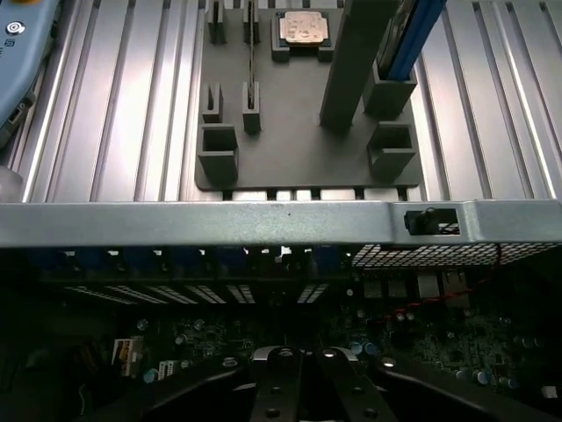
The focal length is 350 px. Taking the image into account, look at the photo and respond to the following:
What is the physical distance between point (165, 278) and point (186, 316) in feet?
0.368

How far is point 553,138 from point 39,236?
0.425 meters

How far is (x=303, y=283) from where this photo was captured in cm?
16.8

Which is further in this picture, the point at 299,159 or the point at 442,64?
the point at 442,64

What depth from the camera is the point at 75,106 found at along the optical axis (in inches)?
13.52

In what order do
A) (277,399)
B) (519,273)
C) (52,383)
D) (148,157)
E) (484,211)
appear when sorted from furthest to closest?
(148,157) → (519,273) → (52,383) → (484,211) → (277,399)

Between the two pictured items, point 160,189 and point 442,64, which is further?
point 442,64

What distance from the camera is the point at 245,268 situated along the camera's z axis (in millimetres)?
156

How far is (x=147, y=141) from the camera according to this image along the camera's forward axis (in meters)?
0.332

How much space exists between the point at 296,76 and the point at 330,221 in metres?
0.274

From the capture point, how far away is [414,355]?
248 millimetres

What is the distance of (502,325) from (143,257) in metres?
0.259

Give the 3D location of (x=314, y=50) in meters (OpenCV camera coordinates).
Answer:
(0.037, -0.176, 0.367)

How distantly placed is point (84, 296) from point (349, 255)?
0.484ft

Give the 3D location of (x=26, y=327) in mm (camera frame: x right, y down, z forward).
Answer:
(-118, 52, 159)

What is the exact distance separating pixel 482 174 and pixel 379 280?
0.537ft

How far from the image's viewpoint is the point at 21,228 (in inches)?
4.79

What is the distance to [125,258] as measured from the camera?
14.9cm

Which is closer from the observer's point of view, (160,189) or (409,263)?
(409,263)

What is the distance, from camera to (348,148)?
32.8cm

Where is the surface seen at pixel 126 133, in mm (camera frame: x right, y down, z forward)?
(-149, -80, 333)

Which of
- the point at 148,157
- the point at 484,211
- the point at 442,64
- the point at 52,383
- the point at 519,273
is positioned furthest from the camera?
the point at 442,64

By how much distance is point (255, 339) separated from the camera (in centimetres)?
25.1
